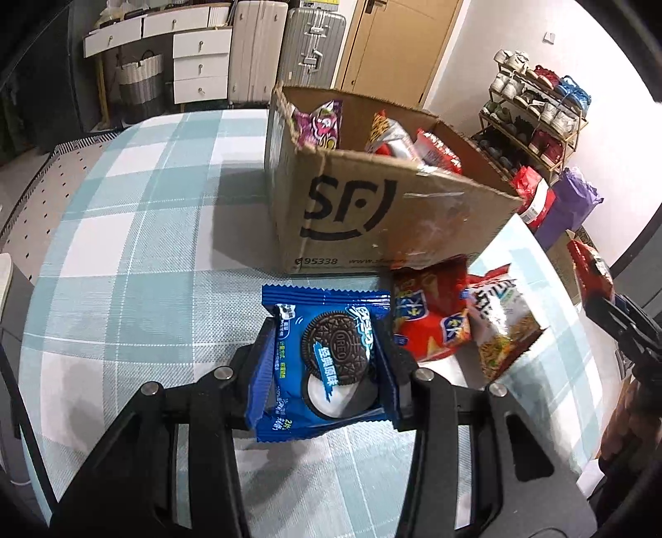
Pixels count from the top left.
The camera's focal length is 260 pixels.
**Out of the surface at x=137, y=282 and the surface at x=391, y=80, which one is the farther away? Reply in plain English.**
That's the surface at x=391, y=80.

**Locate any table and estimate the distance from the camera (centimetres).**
x=124, y=232, 17.1cm

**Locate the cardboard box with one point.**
x=372, y=215

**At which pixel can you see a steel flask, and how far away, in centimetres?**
I'd need a view that shows the steel flask, and this one doesn't.

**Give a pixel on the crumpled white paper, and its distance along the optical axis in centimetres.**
I don't see any crumpled white paper in this image.

